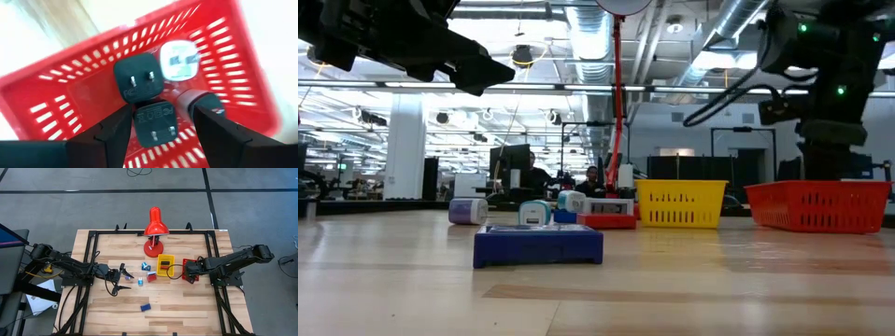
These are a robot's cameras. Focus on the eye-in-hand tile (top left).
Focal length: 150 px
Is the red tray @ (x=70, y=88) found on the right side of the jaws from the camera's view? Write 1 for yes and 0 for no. 0
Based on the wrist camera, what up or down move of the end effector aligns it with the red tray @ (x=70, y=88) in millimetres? up 6
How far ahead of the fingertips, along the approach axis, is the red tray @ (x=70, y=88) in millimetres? 26
